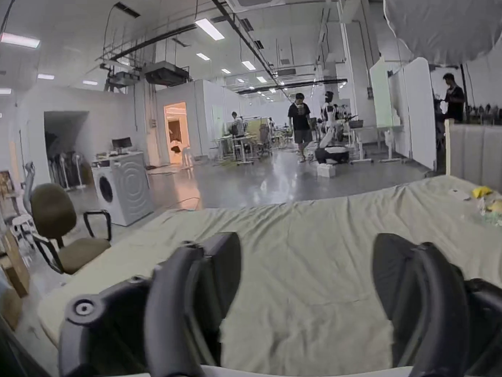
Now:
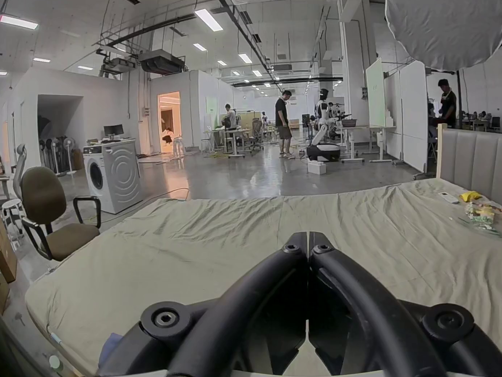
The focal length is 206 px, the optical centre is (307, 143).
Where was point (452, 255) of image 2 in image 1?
[465, 254]
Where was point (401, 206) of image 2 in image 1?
[411, 205]
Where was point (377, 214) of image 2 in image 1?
[387, 215]
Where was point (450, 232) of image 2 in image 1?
[463, 230]
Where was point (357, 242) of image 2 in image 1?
[368, 245]
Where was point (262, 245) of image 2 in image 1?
[272, 252]
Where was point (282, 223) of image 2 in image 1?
[292, 229]
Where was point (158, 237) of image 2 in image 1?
[168, 248]
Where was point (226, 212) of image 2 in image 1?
[235, 220]
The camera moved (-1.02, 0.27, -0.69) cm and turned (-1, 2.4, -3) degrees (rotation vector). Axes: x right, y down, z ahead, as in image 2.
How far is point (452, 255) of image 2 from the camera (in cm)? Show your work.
In image 1: (465, 254)
Lens distortion: too large to triangulate
Depth ≈ 47.4 cm
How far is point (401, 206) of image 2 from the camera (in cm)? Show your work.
In image 1: (411, 205)
Lens distortion: too large to triangulate
Depth ≈ 86.3 cm
